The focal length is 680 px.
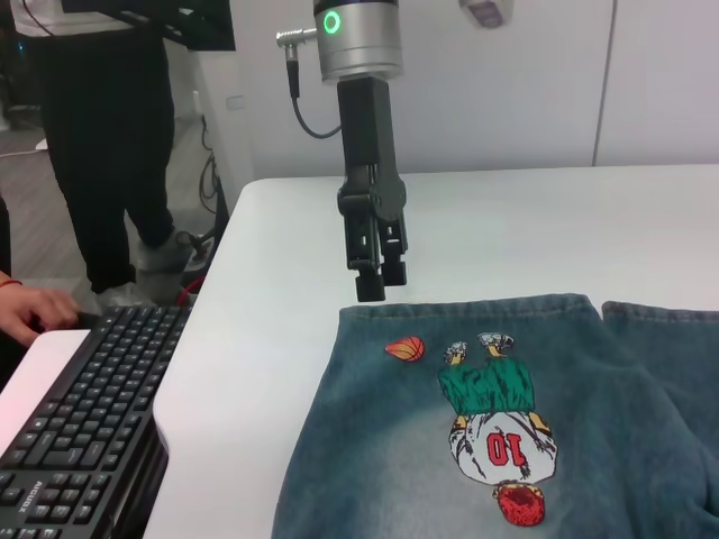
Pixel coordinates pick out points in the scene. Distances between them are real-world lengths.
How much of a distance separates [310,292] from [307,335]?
5.8cm

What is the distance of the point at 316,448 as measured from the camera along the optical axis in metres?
0.374

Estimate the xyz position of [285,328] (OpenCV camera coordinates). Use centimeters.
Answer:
(-5.9, 4.2, 49.7)

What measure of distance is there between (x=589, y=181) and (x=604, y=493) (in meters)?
0.427

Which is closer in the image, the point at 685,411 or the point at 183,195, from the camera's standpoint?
the point at 685,411

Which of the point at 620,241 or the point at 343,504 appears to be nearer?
the point at 343,504

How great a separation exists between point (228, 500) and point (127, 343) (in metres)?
0.254

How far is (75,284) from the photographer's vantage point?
1685 millimetres

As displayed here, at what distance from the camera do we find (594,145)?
2.439 feet

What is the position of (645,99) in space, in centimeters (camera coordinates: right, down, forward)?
(29.2, -18.0, 71.9)

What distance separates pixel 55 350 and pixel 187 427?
0.788 ft

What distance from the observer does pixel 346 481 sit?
1.172 feet

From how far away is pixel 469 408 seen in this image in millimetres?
405

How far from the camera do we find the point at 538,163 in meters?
0.754

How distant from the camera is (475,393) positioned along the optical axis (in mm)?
416

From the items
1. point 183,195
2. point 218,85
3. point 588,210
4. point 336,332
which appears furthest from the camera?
point 183,195

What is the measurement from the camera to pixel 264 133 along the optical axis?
745 millimetres
